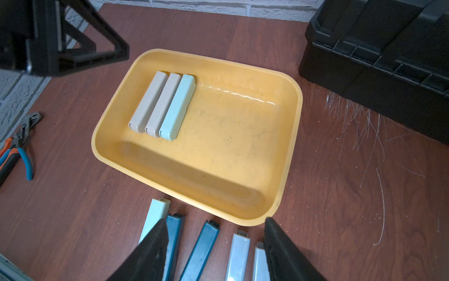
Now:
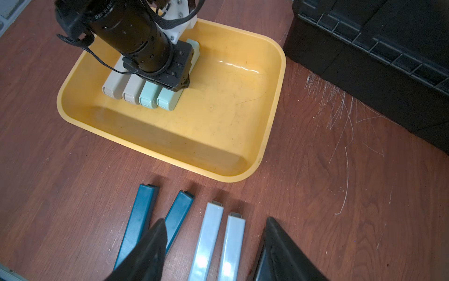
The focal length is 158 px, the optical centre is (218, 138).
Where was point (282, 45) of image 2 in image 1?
[297, 67]
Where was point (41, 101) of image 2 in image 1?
[80, 137]
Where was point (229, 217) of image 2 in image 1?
[257, 249]
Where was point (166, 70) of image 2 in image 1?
moved
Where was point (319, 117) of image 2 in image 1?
[343, 138]
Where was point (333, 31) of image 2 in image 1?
[351, 55]
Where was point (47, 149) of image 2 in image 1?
[85, 181]
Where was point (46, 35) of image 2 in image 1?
[83, 78]
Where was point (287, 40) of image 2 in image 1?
[302, 63]
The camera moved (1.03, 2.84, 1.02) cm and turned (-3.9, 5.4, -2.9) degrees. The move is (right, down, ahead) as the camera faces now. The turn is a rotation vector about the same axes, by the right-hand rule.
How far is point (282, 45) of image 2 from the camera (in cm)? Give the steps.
Same point in image 1: (297, 67)
Lens distortion: small, but non-square pixels can throw off triangulation
Depth ≈ 36.1 cm
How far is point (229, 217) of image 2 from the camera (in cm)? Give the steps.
Same point in image 1: (257, 249)
Lens distortion: small, but non-square pixels can throw off triangulation
Depth ≈ 23.9 cm
